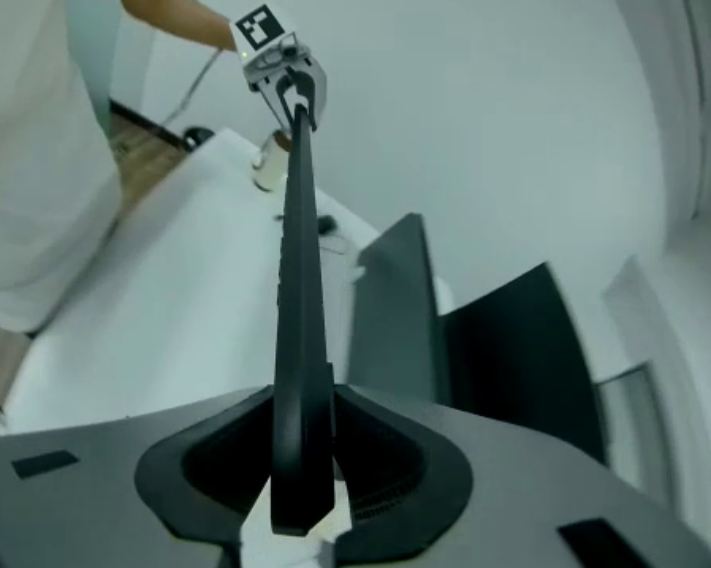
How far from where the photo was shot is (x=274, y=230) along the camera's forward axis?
0.601m

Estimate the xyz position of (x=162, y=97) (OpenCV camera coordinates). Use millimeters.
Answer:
(-1178, -1182, 945)

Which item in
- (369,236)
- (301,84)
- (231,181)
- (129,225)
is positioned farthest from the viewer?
(369,236)

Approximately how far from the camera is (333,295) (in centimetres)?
65.1

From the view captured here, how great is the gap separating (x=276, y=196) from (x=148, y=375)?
56.0 centimetres

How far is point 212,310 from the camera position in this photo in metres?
0.418

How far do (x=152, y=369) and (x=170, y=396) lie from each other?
0.054 m

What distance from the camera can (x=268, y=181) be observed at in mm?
605

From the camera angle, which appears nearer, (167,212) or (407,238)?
(167,212)

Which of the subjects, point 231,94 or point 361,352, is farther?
point 231,94

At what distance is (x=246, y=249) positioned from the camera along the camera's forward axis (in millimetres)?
520

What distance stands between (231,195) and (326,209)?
0.333 m

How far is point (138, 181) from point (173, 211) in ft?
5.059

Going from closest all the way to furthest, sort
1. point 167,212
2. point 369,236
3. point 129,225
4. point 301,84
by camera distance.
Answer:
point 301,84 < point 129,225 < point 167,212 < point 369,236

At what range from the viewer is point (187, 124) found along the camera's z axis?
3.614ft

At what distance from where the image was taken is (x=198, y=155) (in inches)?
20.12

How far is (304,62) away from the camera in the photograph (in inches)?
10.39

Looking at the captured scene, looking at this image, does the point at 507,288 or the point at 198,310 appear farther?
the point at 507,288

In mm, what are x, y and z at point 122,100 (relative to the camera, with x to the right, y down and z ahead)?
(-1612, -1311, 924)

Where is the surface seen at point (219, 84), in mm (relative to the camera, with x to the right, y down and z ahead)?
(-711, -1099, 922)

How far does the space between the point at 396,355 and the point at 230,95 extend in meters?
1.486

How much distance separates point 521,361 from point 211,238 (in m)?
0.669

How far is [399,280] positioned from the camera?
0.551m
